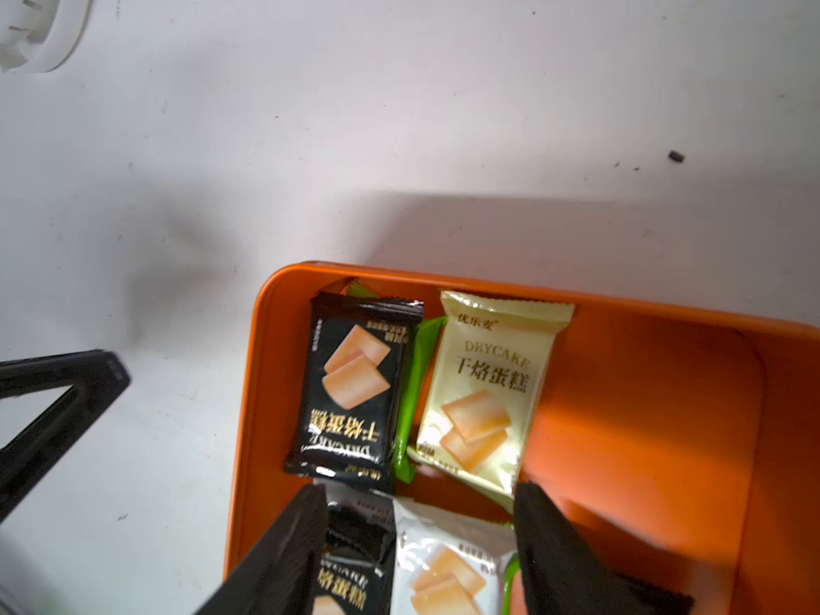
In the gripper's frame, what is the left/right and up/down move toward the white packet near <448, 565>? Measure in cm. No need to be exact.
Right by 1 centimeter / down by 5 centimeters
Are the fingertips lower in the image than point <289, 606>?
No
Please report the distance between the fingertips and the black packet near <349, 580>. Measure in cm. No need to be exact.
Roughly 8 centimeters
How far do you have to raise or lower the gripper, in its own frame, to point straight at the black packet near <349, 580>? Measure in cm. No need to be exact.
Down by 7 centimeters
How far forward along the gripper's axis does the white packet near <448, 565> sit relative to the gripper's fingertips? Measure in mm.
Roughly 12 millimeters
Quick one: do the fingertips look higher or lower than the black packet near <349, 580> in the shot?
Higher
